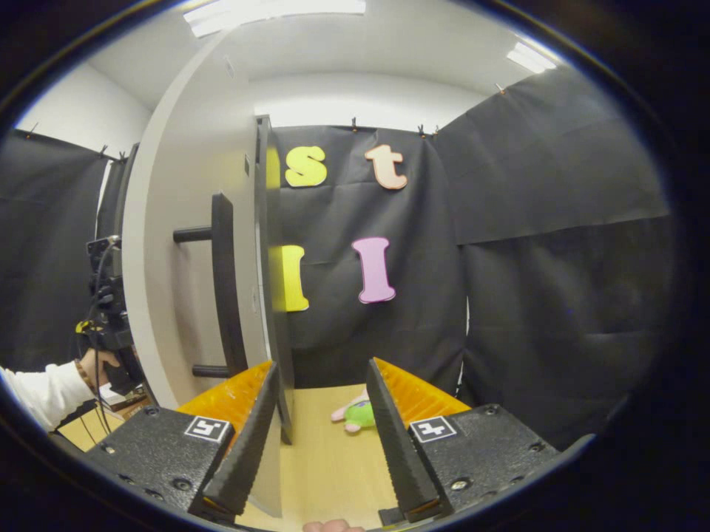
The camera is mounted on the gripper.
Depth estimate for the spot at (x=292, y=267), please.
39.5 inches.
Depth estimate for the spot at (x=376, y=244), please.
40.3 inches.
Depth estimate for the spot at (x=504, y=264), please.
32.6 inches.
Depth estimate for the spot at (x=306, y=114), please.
41.2 inches.
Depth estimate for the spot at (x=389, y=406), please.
3.5 inches.
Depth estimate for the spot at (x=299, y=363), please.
38.6 inches.
